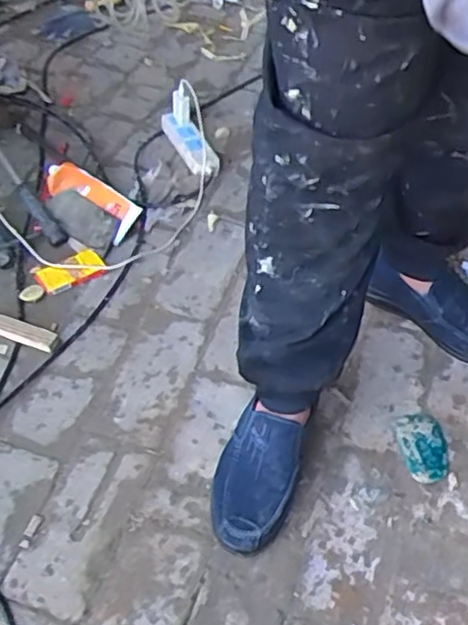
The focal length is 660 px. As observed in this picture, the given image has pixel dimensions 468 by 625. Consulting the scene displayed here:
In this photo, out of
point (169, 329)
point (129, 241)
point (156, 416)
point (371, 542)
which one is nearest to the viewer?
point (371, 542)

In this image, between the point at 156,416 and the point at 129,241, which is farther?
the point at 129,241

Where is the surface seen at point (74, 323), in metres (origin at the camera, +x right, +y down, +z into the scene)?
(-0.240, 0.018, 1.016)

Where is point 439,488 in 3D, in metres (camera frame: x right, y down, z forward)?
(0.276, 0.237, 0.877)

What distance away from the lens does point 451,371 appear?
0.99 m

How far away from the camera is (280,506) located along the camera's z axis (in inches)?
31.93

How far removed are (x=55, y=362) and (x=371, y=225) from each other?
522 mm

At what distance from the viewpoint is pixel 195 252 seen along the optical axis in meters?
1.14

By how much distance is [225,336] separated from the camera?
1033 mm

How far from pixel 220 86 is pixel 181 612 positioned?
3.519 feet

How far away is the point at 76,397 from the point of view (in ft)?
3.11

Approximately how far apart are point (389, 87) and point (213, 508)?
1.766 ft

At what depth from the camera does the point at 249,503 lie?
0.81 metres

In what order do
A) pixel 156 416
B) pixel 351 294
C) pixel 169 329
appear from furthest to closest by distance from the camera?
pixel 169 329
pixel 156 416
pixel 351 294

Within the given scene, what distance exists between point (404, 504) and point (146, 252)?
580mm

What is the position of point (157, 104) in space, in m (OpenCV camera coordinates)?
(-0.158, -0.436, 1.414)

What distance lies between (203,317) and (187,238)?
0.598 ft

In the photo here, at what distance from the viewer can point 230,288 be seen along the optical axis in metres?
1.09

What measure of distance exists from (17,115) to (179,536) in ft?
2.83

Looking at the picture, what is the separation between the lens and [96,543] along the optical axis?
0.82m

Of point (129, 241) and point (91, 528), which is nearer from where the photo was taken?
point (91, 528)

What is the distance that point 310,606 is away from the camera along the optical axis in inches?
30.90
